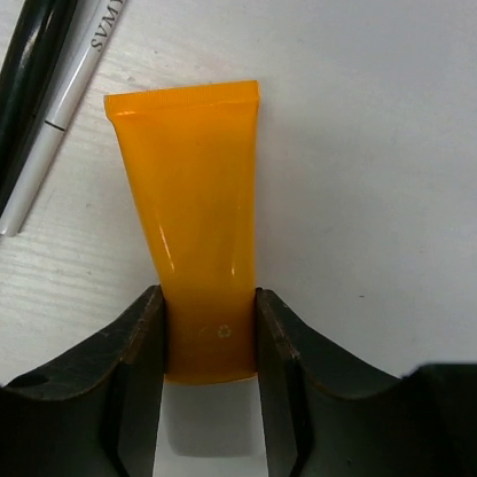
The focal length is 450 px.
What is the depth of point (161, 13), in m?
0.145
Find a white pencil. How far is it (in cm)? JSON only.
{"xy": [75, 81], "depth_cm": 14.5}
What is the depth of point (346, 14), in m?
0.150
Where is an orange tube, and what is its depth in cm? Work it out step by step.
Position in the image: (187, 139)
Opposite edges: (181, 89), (212, 382)
Size in the image = sqrt((212 - 181)^2 + (382 - 89)^2) = 295 px
Real size ≈ 9.1 cm
Depth = focal length * real size / size in the image = 450 * 9.1 / 295 = 13.9 cm
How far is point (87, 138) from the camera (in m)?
0.150
